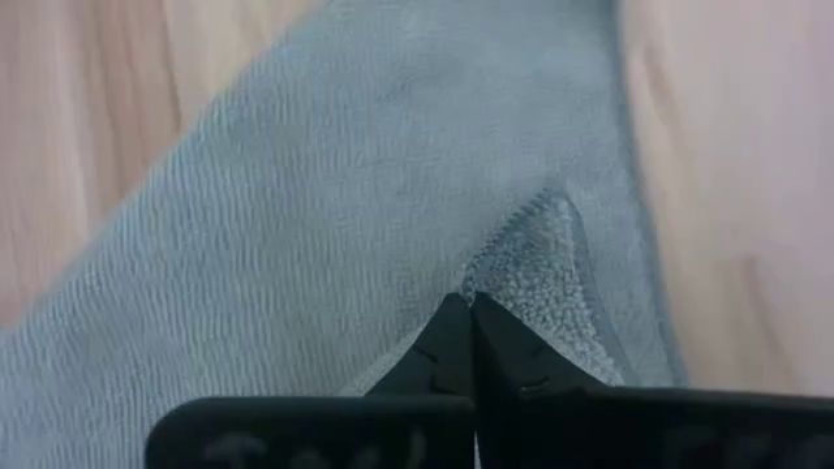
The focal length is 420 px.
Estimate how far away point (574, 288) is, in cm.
11.5
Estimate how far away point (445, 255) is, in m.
0.119
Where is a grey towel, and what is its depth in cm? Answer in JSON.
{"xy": [291, 241], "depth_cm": 12.0}
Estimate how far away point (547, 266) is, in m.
0.115
